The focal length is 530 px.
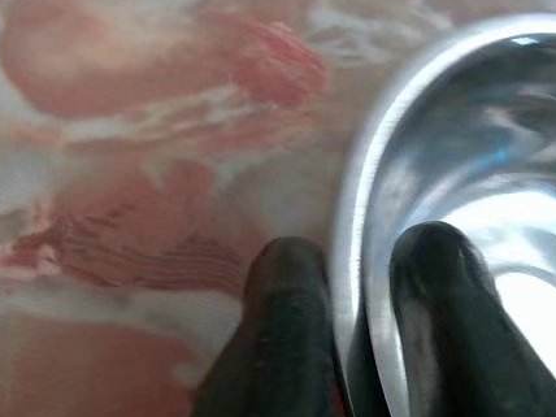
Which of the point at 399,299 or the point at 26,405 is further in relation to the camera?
the point at 26,405

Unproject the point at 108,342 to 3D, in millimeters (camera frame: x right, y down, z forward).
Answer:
(-39, 31, 124)

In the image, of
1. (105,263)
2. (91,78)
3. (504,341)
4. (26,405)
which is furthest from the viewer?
(91,78)

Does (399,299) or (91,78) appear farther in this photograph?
(91,78)

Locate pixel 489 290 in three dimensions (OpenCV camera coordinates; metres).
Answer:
(0.032, 0.012, 0.076)

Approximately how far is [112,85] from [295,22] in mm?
78

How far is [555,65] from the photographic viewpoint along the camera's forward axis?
4.87 inches

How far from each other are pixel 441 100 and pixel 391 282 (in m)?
0.05

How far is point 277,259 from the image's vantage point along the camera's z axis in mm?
90

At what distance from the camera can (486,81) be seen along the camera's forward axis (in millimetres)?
121

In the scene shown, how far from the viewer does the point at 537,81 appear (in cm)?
12.6

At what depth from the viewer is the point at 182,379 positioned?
0.12 meters

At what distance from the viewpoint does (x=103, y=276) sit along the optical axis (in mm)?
133

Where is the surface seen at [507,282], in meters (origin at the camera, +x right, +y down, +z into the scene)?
(0.068, 0.022, 0.150)

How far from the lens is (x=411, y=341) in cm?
7.4

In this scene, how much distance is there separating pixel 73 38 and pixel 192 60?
37 millimetres

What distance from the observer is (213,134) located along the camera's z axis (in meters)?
0.17

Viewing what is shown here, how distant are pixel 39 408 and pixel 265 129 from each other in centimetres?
10.1

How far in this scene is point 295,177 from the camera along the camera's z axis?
0.16m

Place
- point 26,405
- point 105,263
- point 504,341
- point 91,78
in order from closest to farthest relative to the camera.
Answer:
1. point 504,341
2. point 26,405
3. point 105,263
4. point 91,78

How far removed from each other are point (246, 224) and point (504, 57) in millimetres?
79

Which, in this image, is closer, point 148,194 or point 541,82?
point 541,82

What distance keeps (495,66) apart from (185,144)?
9.0 cm
